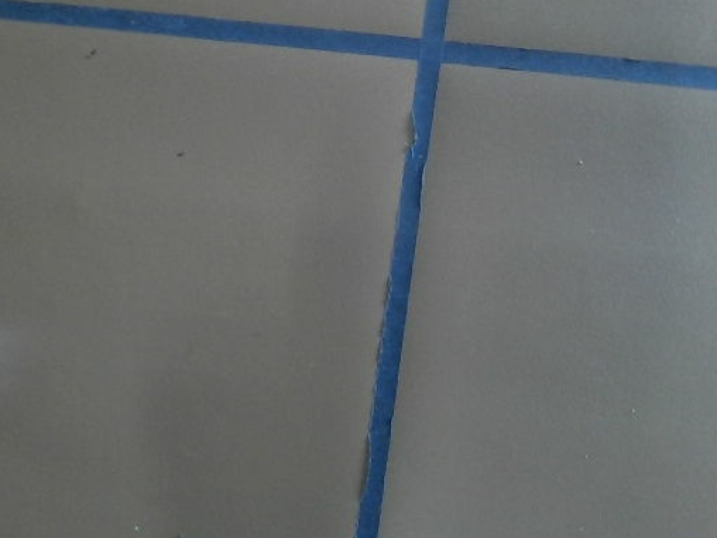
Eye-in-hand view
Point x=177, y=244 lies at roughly 310 mm from the camera.
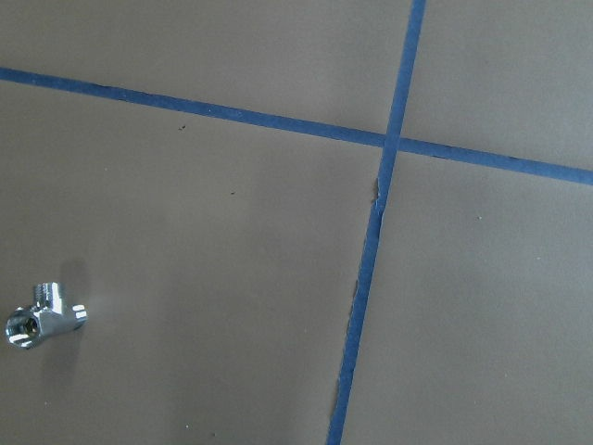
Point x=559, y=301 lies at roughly 308 mm from the camera.
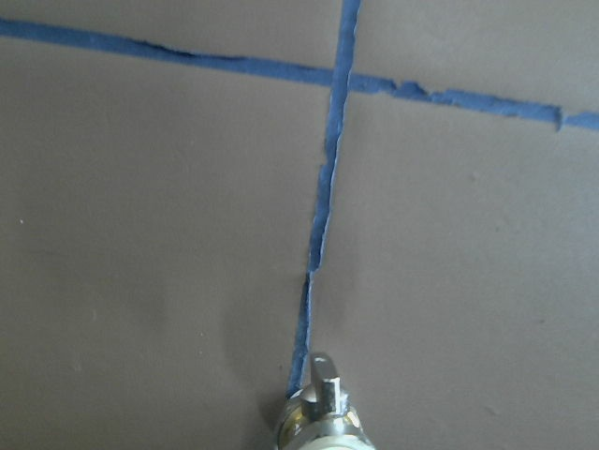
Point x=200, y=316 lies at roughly 231 mm from the camera.
